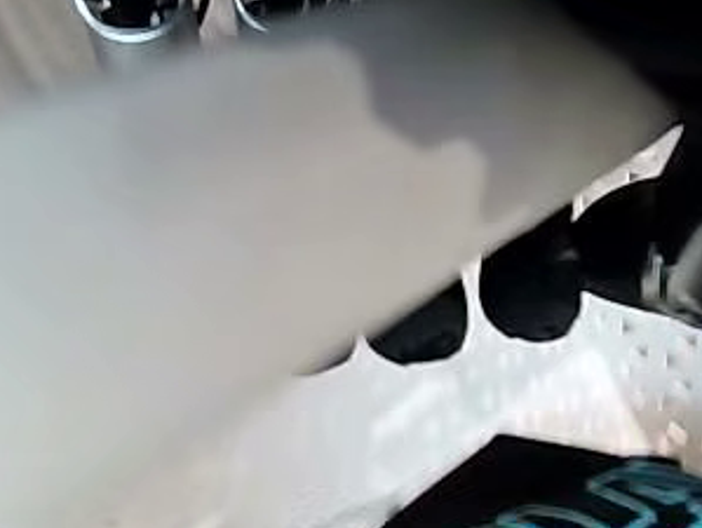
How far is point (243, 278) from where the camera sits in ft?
0.217

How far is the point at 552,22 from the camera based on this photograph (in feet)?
0.225

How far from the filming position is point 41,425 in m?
0.061

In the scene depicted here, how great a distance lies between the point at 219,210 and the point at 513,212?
34mm

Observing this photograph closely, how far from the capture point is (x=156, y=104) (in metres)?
0.065

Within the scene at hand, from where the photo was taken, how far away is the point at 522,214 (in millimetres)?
81

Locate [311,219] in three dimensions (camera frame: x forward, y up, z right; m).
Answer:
(0.068, 0.004, -0.004)

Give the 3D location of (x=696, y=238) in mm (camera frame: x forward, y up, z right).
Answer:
(96, 3, 46)

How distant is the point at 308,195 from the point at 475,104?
0.020m

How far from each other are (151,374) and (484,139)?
39 mm

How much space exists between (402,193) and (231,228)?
0.017m

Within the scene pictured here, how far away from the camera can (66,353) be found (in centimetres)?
6.1

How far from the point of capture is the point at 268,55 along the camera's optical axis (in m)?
0.067

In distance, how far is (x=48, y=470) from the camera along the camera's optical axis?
0.206ft

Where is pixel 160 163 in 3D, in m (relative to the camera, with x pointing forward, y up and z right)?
(0.063, 0.009, -0.016)

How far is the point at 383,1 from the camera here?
73 millimetres

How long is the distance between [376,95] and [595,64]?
0.077 ft
